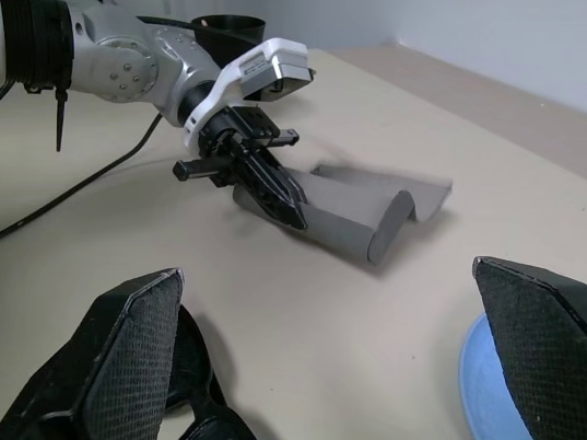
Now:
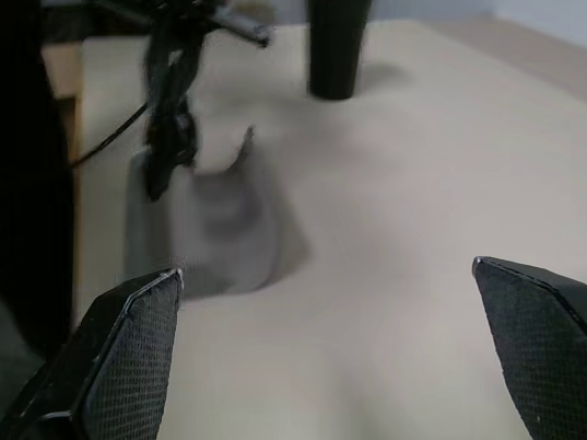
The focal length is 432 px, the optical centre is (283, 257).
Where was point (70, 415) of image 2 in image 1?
on the gripper
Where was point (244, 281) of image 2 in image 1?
hidden
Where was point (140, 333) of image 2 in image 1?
on the gripper
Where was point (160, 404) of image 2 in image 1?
on the gripper
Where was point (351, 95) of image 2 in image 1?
hidden
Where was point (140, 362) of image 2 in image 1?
on the gripper
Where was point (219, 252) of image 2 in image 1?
hidden
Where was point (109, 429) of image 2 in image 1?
on the gripper
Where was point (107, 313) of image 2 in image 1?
on the gripper
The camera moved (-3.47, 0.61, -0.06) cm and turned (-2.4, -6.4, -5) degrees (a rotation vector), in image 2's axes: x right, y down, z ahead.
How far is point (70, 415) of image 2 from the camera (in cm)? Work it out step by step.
Match in image 1: it moves with the camera, so can't triangulate
Depth ≈ 5.5 cm
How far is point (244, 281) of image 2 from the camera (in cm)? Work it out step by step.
Match in image 1: hidden, so can't triangulate
Depth ≈ 30.0 cm
